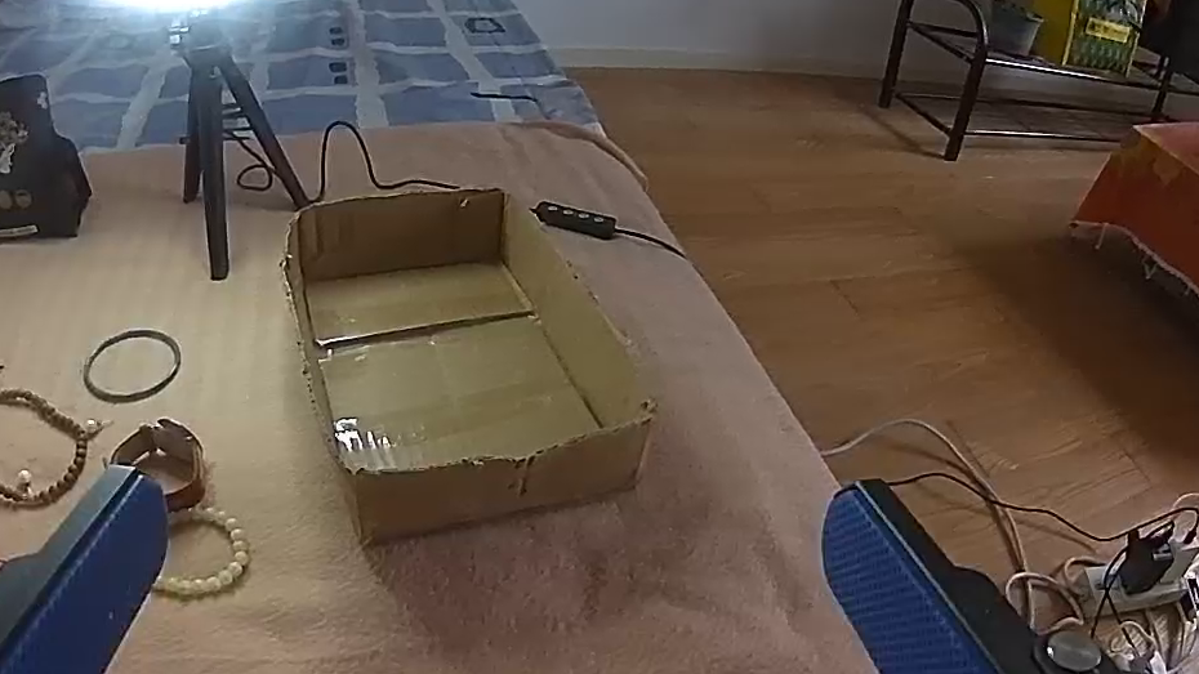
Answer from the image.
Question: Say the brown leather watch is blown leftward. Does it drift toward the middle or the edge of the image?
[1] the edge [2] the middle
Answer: [1]

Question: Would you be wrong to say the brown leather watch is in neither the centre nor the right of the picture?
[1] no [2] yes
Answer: [1]

